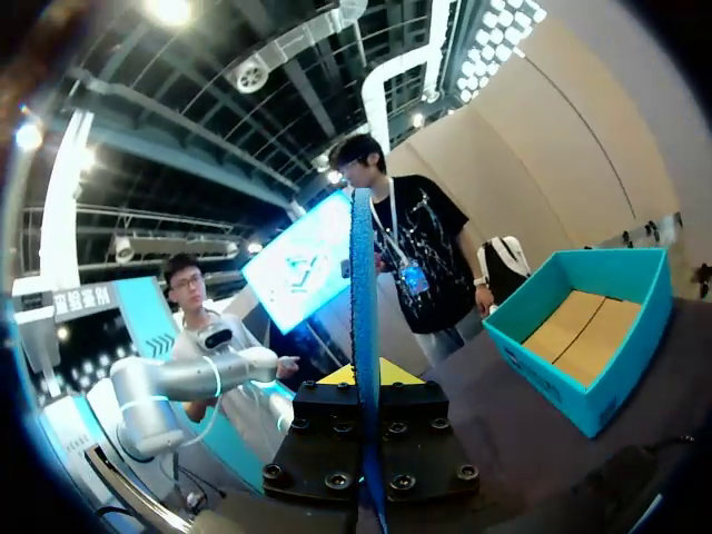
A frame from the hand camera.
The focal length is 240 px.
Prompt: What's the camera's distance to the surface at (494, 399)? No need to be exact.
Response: 0.4 metres.

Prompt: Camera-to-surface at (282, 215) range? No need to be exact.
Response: 6.0 metres.

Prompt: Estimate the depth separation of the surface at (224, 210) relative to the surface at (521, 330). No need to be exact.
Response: 4.6 metres.

